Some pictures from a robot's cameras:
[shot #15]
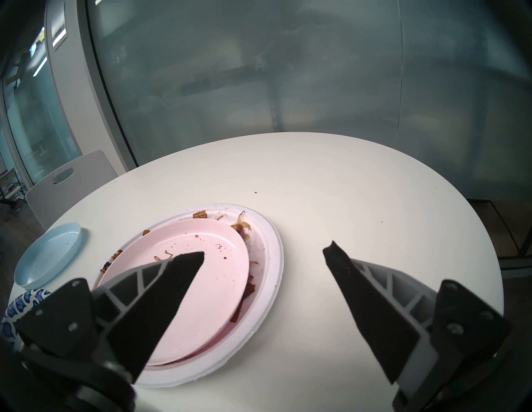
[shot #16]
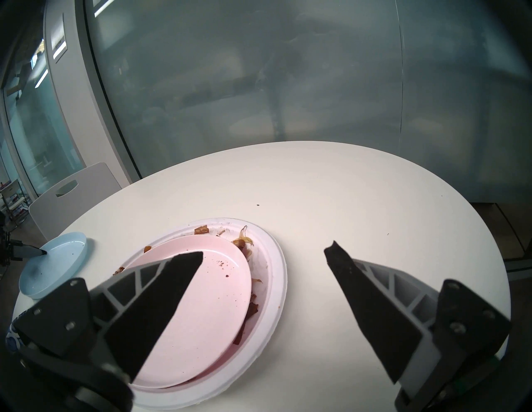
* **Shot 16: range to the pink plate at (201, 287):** 8.9 in
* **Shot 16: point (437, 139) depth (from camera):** 23.5 in
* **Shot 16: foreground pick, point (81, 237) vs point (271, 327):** point (271, 327)
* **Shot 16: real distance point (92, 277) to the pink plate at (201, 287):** 8.8 in
